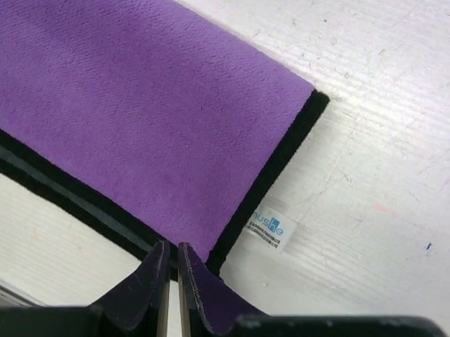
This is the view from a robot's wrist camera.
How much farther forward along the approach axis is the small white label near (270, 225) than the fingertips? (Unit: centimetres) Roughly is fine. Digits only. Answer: 5
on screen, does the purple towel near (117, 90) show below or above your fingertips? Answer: above
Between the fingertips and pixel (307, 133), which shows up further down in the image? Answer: the fingertips
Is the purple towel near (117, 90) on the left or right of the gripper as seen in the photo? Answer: left
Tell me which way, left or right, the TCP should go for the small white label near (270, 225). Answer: right
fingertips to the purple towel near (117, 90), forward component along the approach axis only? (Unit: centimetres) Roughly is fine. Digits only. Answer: 11
